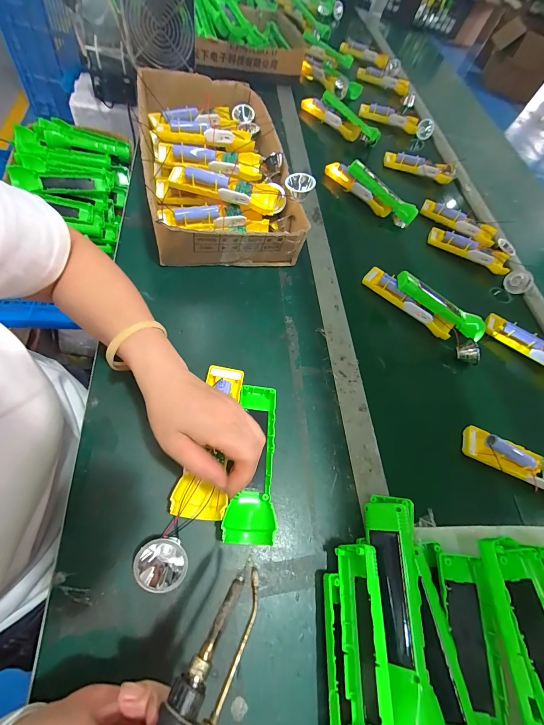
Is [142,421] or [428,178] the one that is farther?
[428,178]

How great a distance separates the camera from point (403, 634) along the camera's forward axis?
0.809ft

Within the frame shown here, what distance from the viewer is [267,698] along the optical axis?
0.25 metres

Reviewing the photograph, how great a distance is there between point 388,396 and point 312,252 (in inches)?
12.15

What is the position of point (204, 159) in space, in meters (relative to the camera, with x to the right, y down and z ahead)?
(-0.108, -0.328, 0.485)

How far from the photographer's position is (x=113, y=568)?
0.27 metres

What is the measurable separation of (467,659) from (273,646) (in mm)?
175

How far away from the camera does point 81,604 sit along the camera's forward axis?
25.7cm

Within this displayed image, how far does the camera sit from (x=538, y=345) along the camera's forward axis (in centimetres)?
49.7

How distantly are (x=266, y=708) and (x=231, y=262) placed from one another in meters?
0.49

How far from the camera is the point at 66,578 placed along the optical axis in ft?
0.86

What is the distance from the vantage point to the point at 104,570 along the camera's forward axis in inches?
10.60

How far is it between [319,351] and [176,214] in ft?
0.95

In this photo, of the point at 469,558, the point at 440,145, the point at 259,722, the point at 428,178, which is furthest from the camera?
the point at 440,145

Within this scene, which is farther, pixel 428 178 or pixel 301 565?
pixel 428 178

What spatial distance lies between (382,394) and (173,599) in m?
0.47

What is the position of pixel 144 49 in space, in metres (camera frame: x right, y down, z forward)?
(-0.244, -0.599, 0.576)

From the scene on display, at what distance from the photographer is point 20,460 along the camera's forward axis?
0.718 feet

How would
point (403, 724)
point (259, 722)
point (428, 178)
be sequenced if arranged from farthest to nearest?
point (428, 178) → point (259, 722) → point (403, 724)

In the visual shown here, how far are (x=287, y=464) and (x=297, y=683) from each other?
0.18 meters

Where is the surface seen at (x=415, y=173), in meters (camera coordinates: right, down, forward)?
(0.343, -0.452, 0.720)

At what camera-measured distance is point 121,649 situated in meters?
0.25
